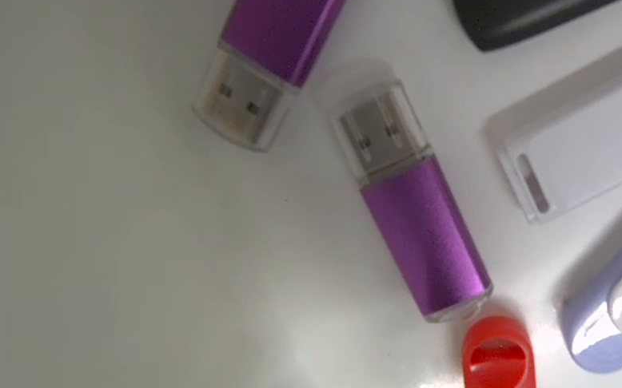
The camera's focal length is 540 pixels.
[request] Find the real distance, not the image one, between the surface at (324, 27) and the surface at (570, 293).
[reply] Approx. 7.9 cm.
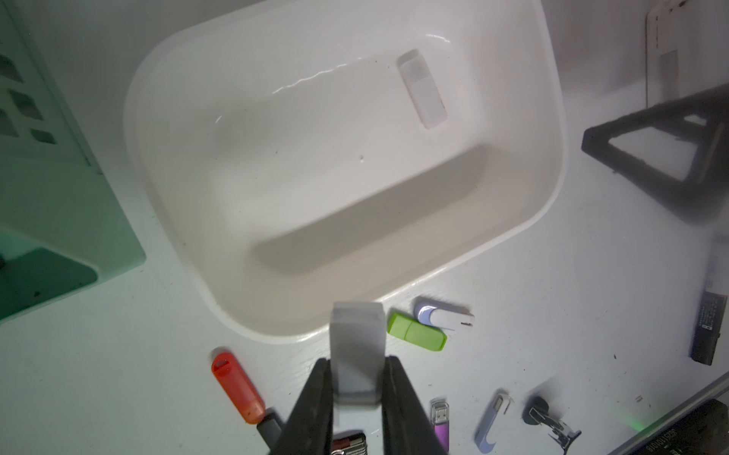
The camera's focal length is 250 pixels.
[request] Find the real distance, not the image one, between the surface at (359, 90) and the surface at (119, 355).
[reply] Approx. 26.3 cm.
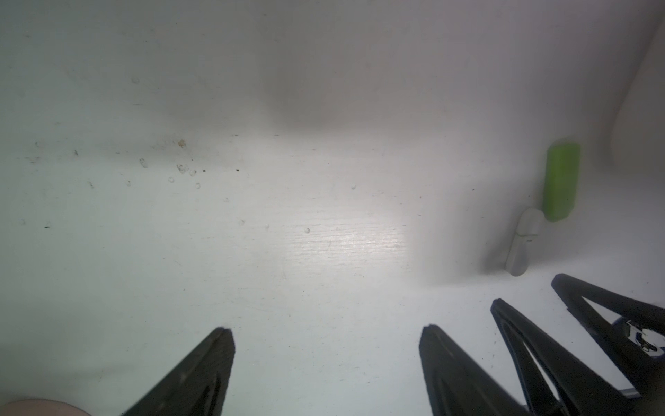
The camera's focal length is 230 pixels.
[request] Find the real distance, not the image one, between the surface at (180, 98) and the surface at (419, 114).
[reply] Approx. 14.8 cm.
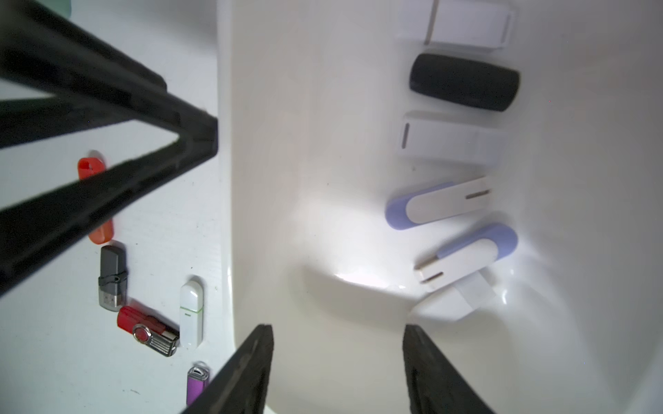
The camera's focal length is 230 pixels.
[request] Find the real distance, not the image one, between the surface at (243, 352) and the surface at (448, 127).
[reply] Approx. 14.1 cm.
